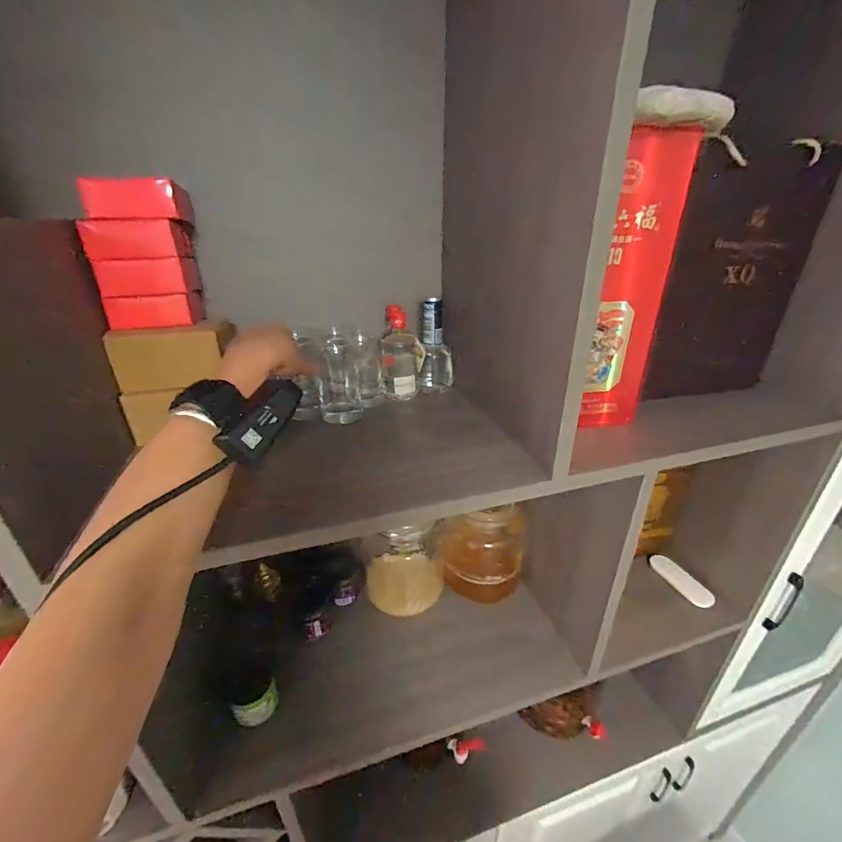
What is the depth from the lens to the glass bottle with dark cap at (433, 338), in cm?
56.4
